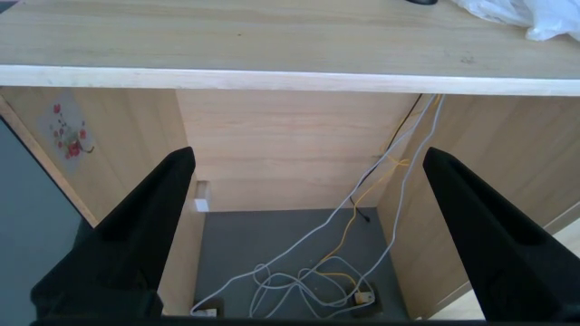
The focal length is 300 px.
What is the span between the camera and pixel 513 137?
0.64 metres

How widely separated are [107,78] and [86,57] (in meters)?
0.03

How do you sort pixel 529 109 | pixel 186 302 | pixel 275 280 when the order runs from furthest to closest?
pixel 275 280, pixel 186 302, pixel 529 109

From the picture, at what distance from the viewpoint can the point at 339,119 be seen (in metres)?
0.94

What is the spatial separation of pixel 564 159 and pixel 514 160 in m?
0.10

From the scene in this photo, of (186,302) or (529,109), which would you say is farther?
(186,302)

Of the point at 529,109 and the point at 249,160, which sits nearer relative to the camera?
the point at 529,109

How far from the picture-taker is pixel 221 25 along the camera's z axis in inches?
11.80

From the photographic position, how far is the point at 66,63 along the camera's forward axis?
0.748 ft

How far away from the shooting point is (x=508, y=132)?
64.9 centimetres

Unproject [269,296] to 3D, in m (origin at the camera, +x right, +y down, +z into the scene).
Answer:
(-0.079, 0.458, 1.065)

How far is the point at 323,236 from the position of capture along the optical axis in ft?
3.98

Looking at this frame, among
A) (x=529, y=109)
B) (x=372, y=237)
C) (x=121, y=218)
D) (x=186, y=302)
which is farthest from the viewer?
(x=372, y=237)

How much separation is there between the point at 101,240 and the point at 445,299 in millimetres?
996

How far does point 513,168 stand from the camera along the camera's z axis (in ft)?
2.09

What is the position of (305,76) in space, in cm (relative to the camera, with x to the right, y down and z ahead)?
(1.1, -7.3, 24.2)

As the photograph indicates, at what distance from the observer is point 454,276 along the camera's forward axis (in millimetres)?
829

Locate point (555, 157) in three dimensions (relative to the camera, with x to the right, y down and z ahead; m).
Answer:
(0.483, -0.019, 0.554)

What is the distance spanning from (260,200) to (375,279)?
0.53 meters

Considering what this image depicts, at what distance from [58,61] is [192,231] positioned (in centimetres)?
85.2

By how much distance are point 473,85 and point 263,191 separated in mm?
965

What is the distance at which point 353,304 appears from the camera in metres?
1.07

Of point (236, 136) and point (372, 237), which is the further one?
point (372, 237)
